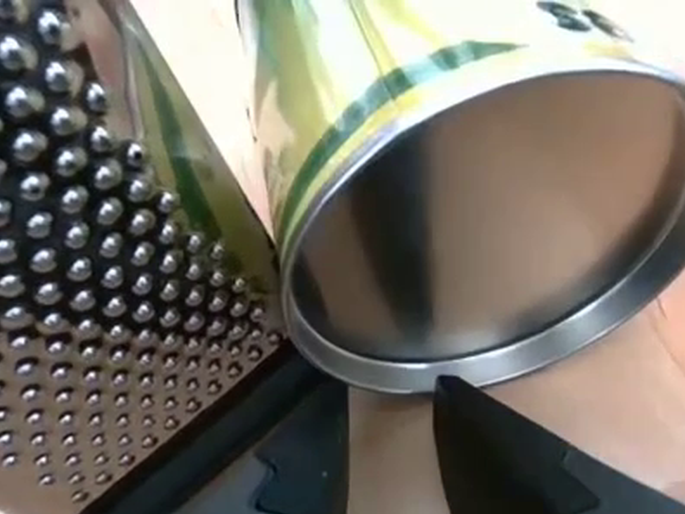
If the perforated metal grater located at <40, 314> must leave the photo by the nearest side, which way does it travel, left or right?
left
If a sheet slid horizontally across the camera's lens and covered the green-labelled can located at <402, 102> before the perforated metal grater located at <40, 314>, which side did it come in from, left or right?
right
